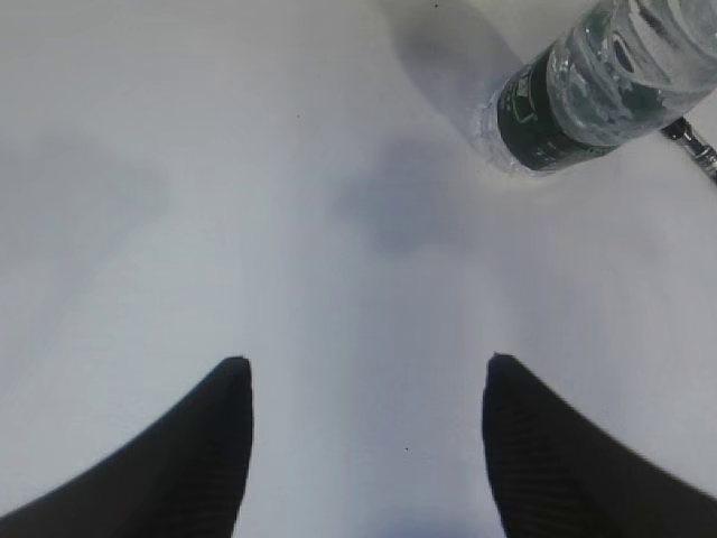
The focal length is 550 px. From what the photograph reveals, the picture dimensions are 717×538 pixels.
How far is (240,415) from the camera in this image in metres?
0.11

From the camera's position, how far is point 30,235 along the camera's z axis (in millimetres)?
272

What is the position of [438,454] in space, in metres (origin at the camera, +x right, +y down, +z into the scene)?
(0.042, 0.108, 0.293)

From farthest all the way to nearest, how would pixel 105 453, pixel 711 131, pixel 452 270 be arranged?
pixel 711 131, pixel 452 270, pixel 105 453

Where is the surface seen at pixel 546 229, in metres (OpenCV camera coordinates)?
(0.108, -0.012, 0.318)

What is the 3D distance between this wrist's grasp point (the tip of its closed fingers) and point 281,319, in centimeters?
17.2

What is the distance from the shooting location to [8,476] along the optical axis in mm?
259

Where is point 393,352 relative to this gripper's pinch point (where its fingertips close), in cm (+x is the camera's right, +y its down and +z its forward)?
(1.7, 2.3, 17.4)

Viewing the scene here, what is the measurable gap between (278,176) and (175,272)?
0.239 ft

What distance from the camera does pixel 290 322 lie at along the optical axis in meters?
0.29

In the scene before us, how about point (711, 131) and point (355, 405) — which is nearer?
point (355, 405)

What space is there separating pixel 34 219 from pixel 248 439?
215 mm

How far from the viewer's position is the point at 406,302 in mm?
299

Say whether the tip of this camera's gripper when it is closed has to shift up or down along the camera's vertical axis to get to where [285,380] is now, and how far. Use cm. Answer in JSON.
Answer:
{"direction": "down", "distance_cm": 3.5}

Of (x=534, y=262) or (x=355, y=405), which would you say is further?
(x=534, y=262)

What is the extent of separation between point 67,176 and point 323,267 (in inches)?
5.32

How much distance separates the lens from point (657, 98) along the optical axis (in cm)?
20.9

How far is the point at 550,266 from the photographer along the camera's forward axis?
316 mm

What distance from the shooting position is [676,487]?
0.07 metres

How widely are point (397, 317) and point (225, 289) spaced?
92 mm

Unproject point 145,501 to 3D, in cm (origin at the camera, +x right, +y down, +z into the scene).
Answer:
(-2.6, 3.1, 6.9)

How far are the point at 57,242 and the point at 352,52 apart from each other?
18.3 centimetres

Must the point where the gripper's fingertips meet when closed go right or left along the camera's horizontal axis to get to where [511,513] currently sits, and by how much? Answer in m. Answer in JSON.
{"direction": "right", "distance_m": 0.026}

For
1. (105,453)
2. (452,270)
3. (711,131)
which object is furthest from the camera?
(711,131)

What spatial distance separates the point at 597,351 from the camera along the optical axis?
315 mm

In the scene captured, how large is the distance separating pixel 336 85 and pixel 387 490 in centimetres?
21.7
